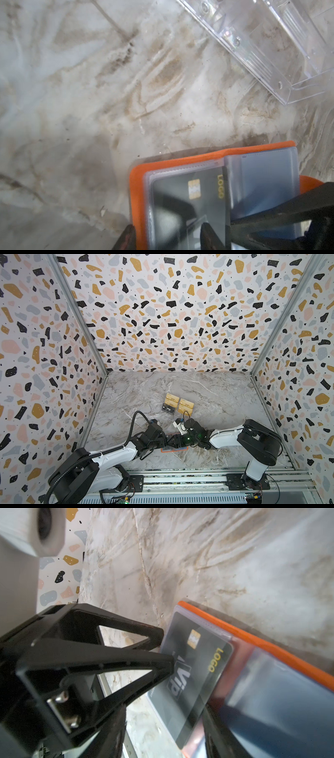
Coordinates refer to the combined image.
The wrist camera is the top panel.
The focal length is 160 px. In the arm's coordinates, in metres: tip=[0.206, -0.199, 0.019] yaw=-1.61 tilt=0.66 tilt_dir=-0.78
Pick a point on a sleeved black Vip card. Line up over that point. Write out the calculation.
Sleeved black Vip card: at (175, 195)
Going straight down, the gripper lands at: (164, 233)
Offset right in the picture ≈ 0.007 m
Offset up in the picture ≈ 0.020 m
Picture right, in the arm's axes = (cos(yaw), sin(yaw)) = (cos(-1.61), sin(-1.61)) = (-0.039, -0.999)
Picture up, in the arm's axes = (-sin(yaw), cos(yaw)) = (0.999, -0.039)
Move = offset right × picture right + offset up × picture up = 0.007 × (-0.039, -0.999) + 0.020 × (0.999, -0.039) = (0.020, -0.008) m
Goal = tip + move = (0.206, -0.199) + (0.020, -0.008) = (0.226, -0.207) m
Length of the move = √(0.020² + (-0.008)²) = 0.022 m
Lined up before moving (within 0.02 m)? 0.022 ≥ 0.02, so no
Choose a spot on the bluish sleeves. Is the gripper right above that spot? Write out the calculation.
Bluish sleeves: at (266, 180)
Going straight down, the gripper lands at: (164, 233)
Offset right in the picture ≈ 0.087 m
Offset up in the picture ≈ 0.021 m
Picture right, in the arm's axes = (cos(yaw), sin(yaw)) = (cos(-1.61), sin(-1.61)) = (-0.039, -0.999)
Picture up, in the arm's axes = (-sin(yaw), cos(yaw)) = (0.999, -0.039)
Move = offset right × picture right + offset up × picture up = 0.087 × (-0.039, -0.999) + 0.021 × (0.999, -0.039) = (0.018, -0.088) m
Goal = tip + move = (0.206, -0.199) + (0.018, -0.088) = (0.224, -0.287) m
Length of the move = √(0.018² + (-0.088)²) = 0.090 m
Lined up (within 0.02 m)? 0.090 ≥ 0.02, so no
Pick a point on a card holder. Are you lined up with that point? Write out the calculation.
Card holder: at (137, 190)
Going straight down, the gripper lands at: (164, 233)
Offset right in the picture ≈ -0.014 m
Offset up in the picture ≈ 0.024 m
Picture right, in the arm's axes = (cos(yaw), sin(yaw)) = (cos(-1.61), sin(-1.61)) = (-0.039, -0.999)
Picture up, in the arm's axes = (-sin(yaw), cos(yaw)) = (0.999, -0.039)
Move = offset right × picture right + offset up × picture up = -0.014 × (-0.039, -0.999) + 0.024 × (0.999, -0.039) = (0.025, 0.013) m
Goal = tip + move = (0.206, -0.199) + (0.025, 0.013) = (0.231, -0.186) m
Length of the move = √(0.025² + 0.013²) = 0.028 m
Lined up (within 0.02 m)? 0.028 ≥ 0.02, so no
